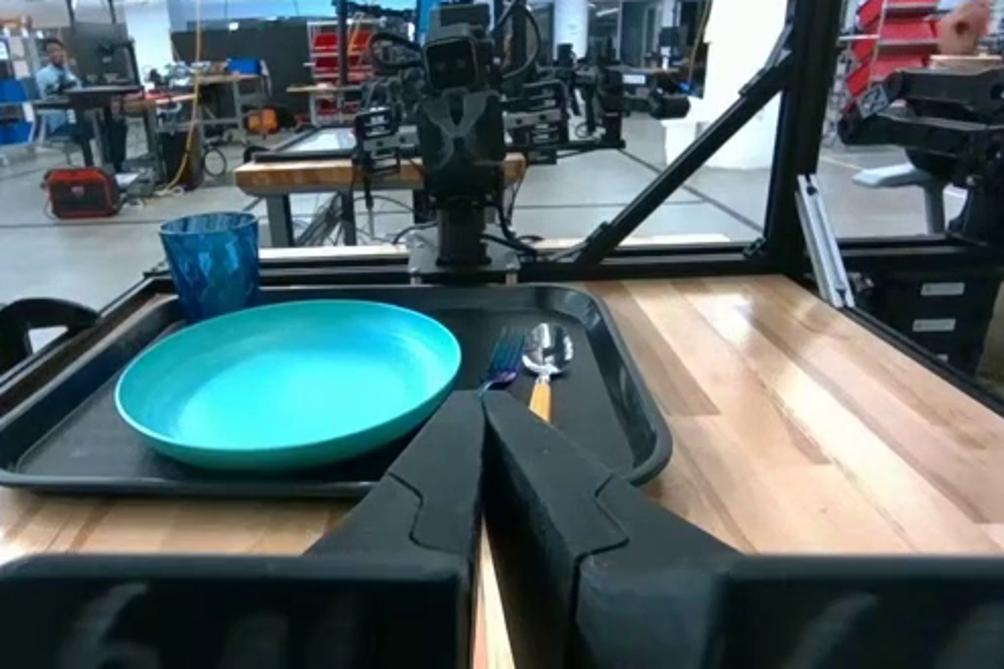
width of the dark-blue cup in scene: 77 mm
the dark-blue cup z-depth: 573 mm
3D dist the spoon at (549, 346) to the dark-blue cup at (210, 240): 313 mm
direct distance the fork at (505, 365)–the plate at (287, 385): 182 mm
